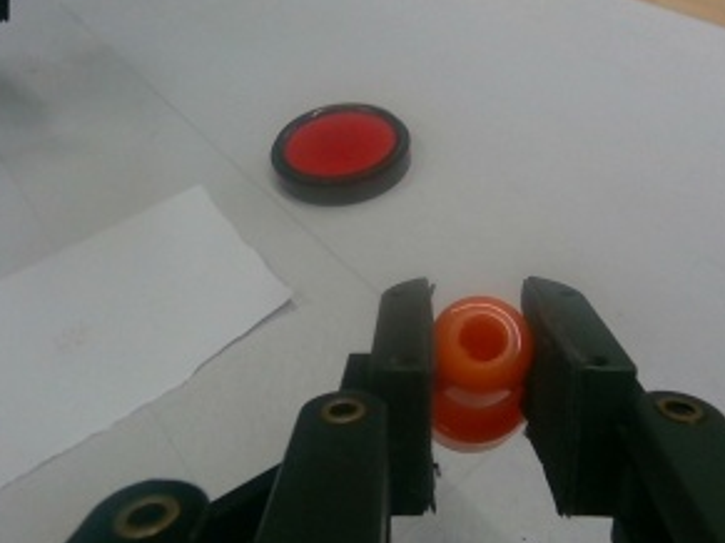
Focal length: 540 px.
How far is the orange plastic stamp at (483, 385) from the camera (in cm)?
9.9
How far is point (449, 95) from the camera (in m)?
0.314
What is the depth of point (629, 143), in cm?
27.5
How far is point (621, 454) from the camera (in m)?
0.075
